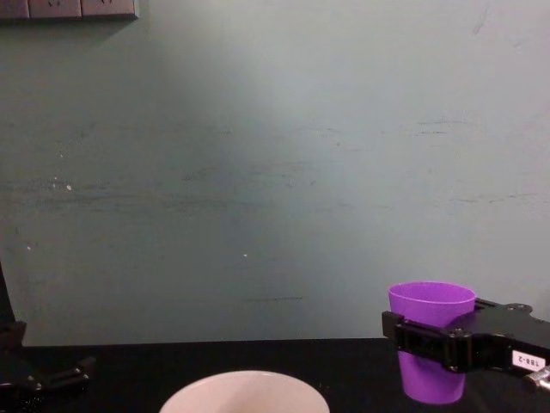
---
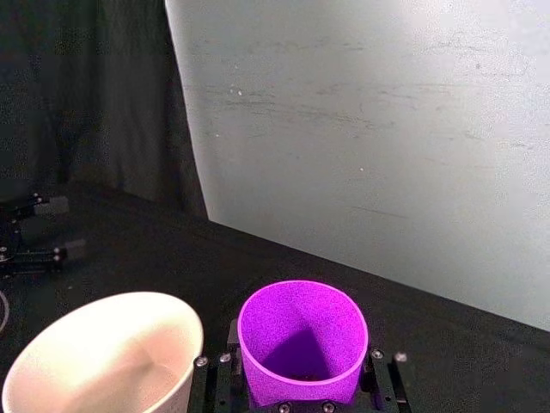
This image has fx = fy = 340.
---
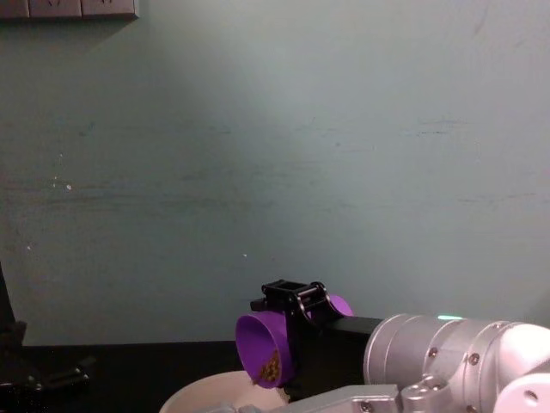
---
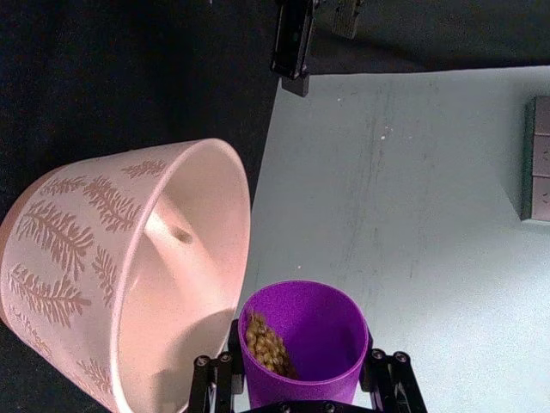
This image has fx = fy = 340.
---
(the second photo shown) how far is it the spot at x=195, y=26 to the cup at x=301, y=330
It's about 87.1 centimeters.
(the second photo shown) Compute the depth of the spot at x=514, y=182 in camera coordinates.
Roughly 58.3 centimeters from the viewpoint.
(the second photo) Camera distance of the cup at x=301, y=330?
The camera is 16.5 centimeters from the cup at x=301, y=330.
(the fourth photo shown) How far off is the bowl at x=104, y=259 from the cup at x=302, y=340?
10.2 centimeters
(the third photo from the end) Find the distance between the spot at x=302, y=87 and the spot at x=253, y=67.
Somewhere around 13.7 centimeters.
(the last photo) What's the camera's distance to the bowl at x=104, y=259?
It's roughly 11.2 centimeters from the lens.
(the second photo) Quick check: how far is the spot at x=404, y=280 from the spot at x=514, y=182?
Estimated: 30.7 centimeters.
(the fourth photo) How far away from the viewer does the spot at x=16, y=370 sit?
I'd say 16.7 centimeters.
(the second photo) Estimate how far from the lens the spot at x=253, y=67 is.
78.8 centimeters or so.
